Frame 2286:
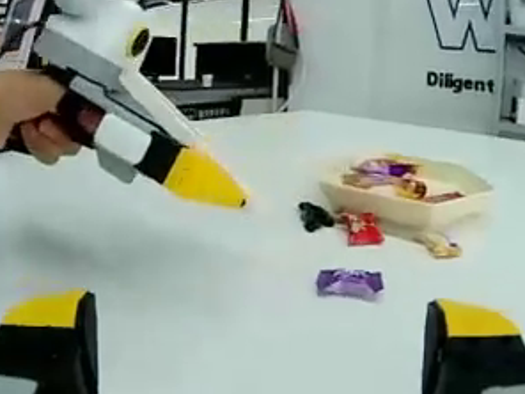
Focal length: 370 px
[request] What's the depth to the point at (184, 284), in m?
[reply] 0.236
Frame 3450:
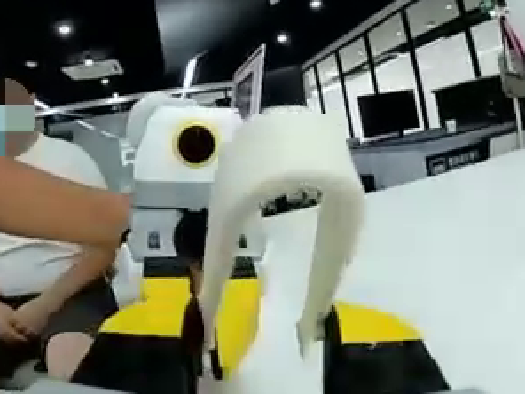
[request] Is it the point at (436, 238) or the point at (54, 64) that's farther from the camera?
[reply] point at (54, 64)
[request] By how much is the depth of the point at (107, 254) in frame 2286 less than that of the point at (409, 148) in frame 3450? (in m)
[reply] 1.936
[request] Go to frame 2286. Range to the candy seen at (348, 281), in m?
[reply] 0.232
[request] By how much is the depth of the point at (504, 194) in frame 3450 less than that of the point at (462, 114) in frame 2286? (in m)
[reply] 1.868
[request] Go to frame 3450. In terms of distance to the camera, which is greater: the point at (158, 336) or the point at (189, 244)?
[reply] point at (189, 244)
